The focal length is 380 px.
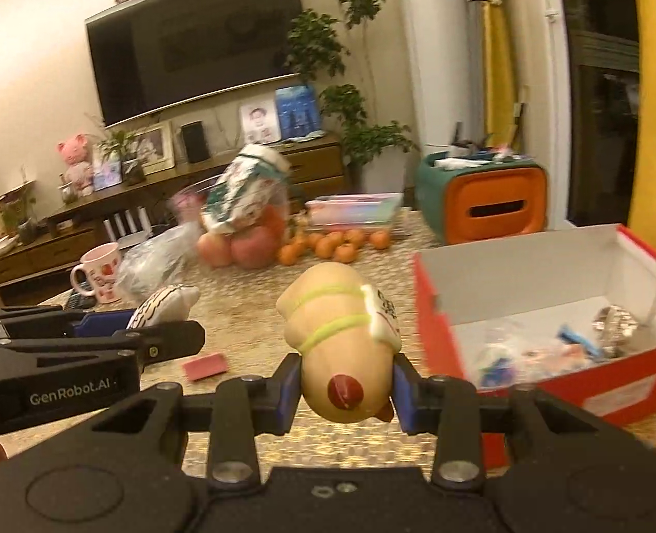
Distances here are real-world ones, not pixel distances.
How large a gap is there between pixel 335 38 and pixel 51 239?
1848 millimetres

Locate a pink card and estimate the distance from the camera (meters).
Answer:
(204, 366), 0.434 meters

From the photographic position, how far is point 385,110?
1804 millimetres

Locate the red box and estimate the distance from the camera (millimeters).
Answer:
(567, 378), 211 millimeters

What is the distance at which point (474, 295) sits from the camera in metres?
0.423

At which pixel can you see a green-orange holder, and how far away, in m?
[484, 200], 0.527 m

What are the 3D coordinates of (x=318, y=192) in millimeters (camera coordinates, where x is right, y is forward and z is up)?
(-44, 1767, 344)

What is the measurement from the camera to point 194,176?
173.4cm

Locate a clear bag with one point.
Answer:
(154, 260)

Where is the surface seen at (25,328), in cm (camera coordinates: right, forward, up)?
(-15.0, 14.5, -3.0)

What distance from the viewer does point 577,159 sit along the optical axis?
1.386 meters

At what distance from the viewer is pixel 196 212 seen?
68.6 centimetres

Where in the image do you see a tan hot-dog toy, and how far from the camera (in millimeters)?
(342,342), 126 millimeters

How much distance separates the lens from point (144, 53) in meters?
1.651

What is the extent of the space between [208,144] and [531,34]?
1.704 m

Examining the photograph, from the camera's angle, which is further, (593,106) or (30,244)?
(30,244)

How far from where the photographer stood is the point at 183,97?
5.900 feet

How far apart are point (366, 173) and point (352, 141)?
6.64 inches

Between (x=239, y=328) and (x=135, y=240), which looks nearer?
(x=239, y=328)

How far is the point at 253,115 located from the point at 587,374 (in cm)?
202.1

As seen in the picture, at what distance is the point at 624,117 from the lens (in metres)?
1.376

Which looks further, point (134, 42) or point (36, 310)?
point (134, 42)

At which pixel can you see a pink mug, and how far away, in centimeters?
[97,273], 63.4 centimeters
